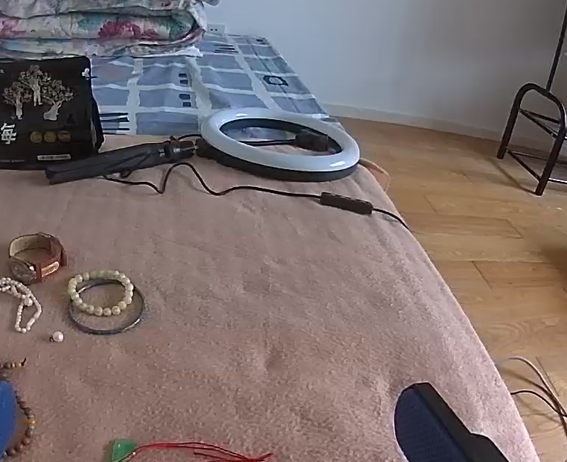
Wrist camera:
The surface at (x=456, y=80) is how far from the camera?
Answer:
about 193.9 cm
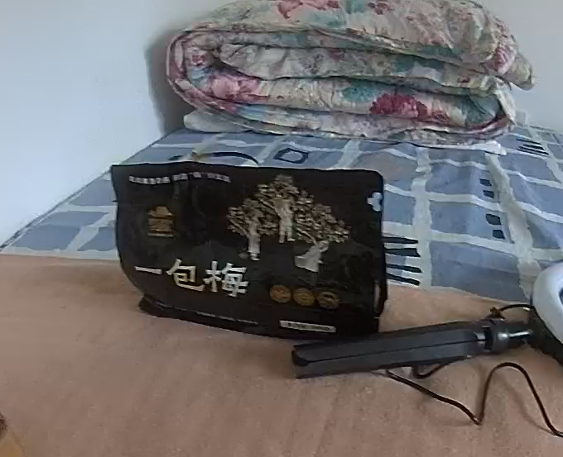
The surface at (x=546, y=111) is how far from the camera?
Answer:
about 135.1 cm
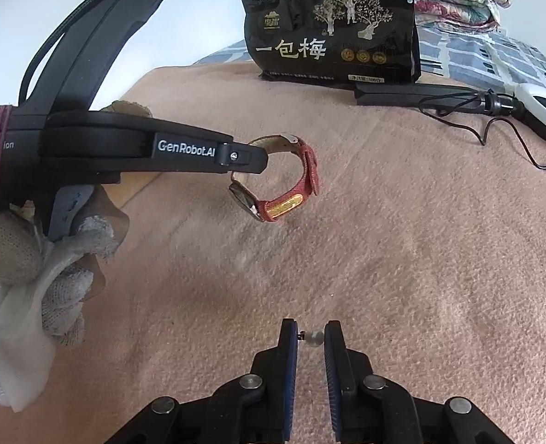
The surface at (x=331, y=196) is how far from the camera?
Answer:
about 21.1 cm
